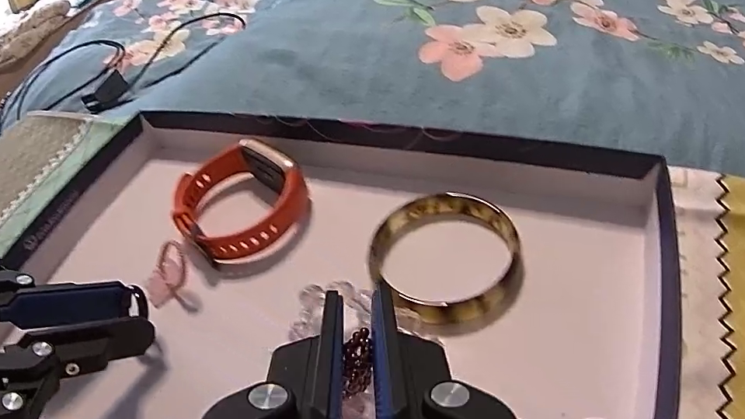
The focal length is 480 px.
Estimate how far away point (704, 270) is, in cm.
15.4
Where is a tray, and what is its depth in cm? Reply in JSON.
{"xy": [585, 342], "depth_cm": 15.0}
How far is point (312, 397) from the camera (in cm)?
8.1
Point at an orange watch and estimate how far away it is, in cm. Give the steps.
Position in the image: (248, 156)
Endpoints: (184, 237), (298, 167)
Span in pixels = sqrt((298 - 184)^2 + (237 - 167)^2) = 134 px
Physical span: about 6.2 cm
Depth = focal length * physical span / span in pixels = 480 * 6.2 / 134 = 22.2 cm
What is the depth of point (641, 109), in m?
0.336
